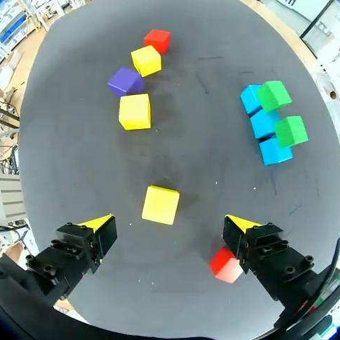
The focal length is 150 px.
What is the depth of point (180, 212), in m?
0.16
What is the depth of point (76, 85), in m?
0.17
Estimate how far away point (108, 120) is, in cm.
16.7
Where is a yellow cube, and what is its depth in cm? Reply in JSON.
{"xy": [160, 204], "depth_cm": 13.0}
